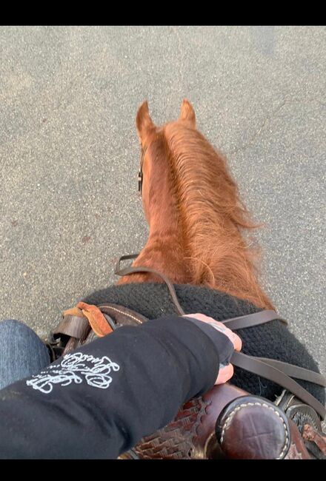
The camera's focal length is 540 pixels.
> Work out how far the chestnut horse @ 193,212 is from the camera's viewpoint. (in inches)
about 84.5 in
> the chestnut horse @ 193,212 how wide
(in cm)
about 60.7 cm
